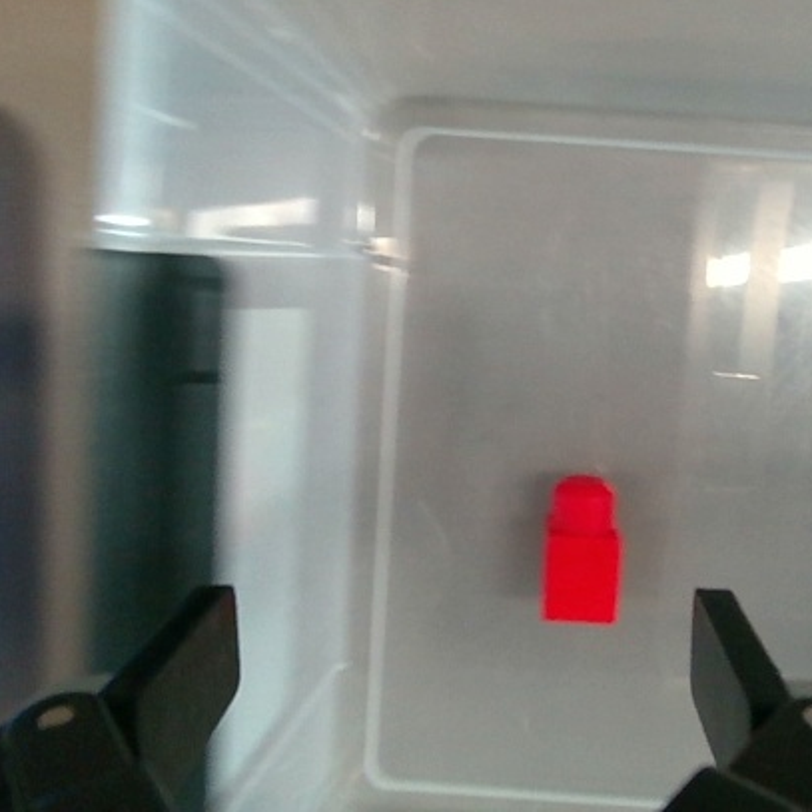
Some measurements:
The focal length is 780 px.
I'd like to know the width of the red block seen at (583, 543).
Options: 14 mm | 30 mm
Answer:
30 mm
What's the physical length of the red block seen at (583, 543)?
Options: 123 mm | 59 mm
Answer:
59 mm
